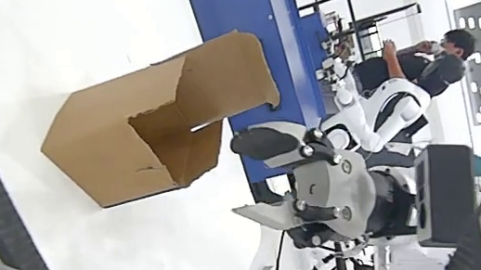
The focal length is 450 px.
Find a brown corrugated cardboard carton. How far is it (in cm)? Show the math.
Location: (121, 147)
Edge pixels: (59, 166), (274, 84)
Apparent size = √((274 - 59)² + (166 - 84)²) = 230 px
Physical size ≈ 18.9 cm
Distance from the camera = focal length × physical size / apparent size = 450 × 18.9 / 230 = 37.0 cm
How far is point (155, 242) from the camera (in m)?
0.475
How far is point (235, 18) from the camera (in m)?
0.829
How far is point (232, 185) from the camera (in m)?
0.754
